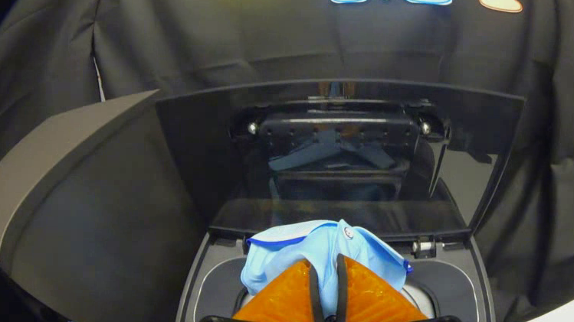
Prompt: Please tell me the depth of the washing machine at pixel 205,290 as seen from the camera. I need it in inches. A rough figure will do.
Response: 11 in.

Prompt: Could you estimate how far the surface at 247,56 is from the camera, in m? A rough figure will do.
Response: 0.73 m.

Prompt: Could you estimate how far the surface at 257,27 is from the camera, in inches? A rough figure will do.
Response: 26 in.

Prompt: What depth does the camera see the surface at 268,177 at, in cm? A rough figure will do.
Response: 27 cm.

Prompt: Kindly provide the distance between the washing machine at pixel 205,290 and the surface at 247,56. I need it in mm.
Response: 729 mm.

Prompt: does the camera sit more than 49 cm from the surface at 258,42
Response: Yes.

